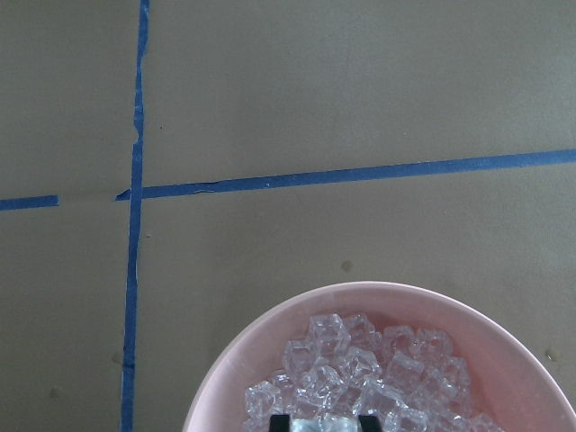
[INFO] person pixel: No person in view.
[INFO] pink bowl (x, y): (x=242, y=360)
